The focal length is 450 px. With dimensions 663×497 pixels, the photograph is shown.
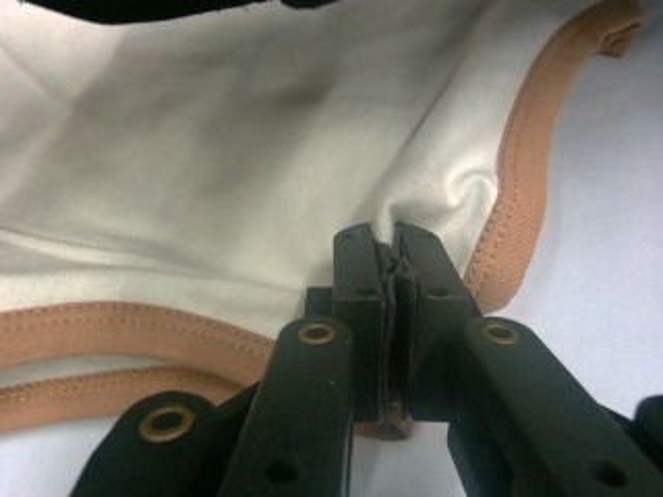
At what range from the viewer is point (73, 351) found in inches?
3.94

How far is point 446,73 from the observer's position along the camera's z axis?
0.489 ft

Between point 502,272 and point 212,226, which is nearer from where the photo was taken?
point 502,272

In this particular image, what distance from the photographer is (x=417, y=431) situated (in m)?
0.093

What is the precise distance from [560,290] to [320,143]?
0.269ft

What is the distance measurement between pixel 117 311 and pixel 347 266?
54 millimetres

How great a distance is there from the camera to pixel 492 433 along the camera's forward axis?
0.205ft

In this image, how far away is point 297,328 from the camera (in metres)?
0.075

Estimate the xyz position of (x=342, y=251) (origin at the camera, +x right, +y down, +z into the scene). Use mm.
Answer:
(2, 1, 96)

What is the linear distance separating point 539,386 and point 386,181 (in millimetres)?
70

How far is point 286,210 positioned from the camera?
0.422 feet

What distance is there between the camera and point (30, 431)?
0.097 m

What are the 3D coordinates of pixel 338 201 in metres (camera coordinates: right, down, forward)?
(0.002, -0.013, 0.122)

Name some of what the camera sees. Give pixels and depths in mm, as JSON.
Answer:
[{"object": "tan binding", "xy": [523, 164], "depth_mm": 109}, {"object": "cloth", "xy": [158, 177], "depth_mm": 144}]

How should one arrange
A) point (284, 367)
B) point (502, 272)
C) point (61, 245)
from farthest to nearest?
point (61, 245) → point (502, 272) → point (284, 367)

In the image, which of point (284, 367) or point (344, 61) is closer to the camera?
point (284, 367)

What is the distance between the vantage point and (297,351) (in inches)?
2.72

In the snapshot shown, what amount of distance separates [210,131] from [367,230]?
7.3 cm
